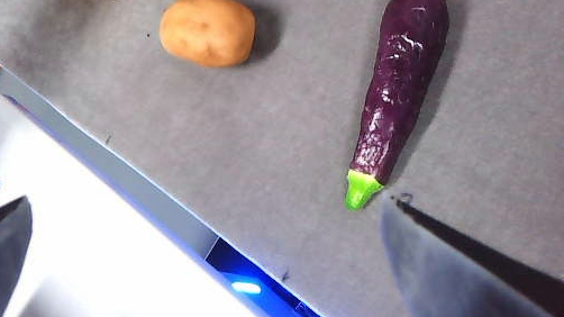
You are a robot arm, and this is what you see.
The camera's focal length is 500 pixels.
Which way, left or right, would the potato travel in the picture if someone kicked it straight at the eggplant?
Right.
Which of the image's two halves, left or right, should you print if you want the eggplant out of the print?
Left.
